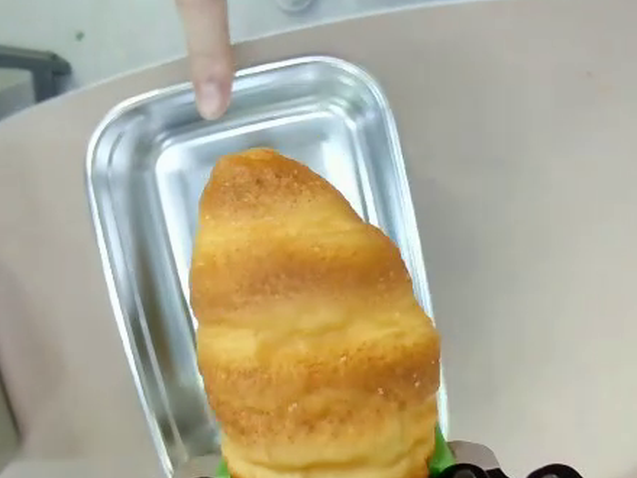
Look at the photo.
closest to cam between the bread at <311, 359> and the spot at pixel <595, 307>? the bread at <311, 359>
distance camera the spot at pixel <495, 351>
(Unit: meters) 0.264 m
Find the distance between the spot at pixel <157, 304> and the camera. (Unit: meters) 0.249 m
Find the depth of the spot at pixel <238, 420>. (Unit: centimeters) 10.4 cm
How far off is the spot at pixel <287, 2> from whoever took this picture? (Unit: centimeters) 105.9 cm
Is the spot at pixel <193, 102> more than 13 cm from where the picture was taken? yes
